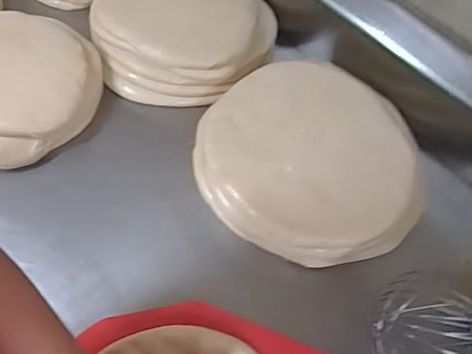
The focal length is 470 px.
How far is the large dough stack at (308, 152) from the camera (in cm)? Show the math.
Opposite edges: (192, 163), (421, 165)
True span ≈ 32.7 cm
Apparent span = √((421 − 192)² + (165 − 163)²) = 229 px
Depth = focal length × true span / apparent span = 470 × 32.7 / 229 = 67.1 cm
